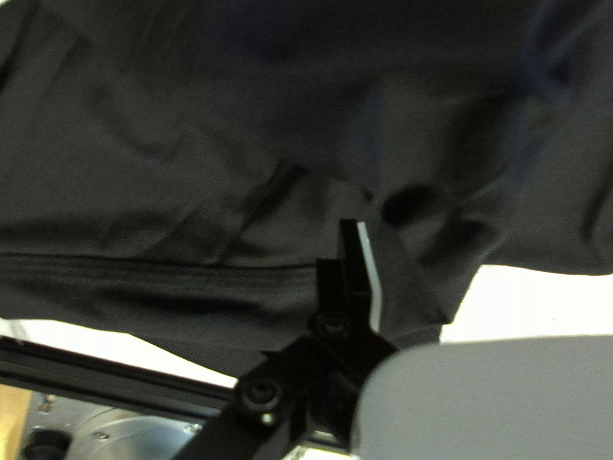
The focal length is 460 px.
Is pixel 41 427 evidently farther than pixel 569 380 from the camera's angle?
Yes

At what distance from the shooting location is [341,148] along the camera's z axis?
153mm

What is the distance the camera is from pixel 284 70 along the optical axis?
0.459 ft

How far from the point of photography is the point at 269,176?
0.162m

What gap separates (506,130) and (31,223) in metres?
0.161

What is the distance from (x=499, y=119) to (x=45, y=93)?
143 mm

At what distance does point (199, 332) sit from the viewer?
0.167m

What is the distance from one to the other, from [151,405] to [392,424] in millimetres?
246

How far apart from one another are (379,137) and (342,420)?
0.091 meters

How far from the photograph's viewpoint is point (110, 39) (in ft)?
0.430

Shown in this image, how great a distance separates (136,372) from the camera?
25.7cm

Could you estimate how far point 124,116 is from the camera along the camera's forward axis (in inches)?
5.68

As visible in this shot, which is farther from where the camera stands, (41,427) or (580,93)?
(41,427)

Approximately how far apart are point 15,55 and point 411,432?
0.452 ft

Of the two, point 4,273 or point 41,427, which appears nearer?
point 4,273

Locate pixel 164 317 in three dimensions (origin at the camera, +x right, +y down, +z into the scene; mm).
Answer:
(-51, 31, 163)

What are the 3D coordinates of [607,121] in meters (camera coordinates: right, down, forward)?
(0.115, -0.041, 0.178)

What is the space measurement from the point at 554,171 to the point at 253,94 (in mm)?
128

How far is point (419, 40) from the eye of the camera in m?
0.143

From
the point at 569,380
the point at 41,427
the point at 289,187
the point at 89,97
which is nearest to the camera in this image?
the point at 569,380

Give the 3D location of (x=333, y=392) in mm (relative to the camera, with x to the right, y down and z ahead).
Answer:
(6, 36, 100)

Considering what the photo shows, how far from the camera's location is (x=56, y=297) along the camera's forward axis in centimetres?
15.5

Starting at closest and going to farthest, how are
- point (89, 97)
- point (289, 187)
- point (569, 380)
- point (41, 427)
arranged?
point (569, 380) < point (89, 97) < point (289, 187) < point (41, 427)
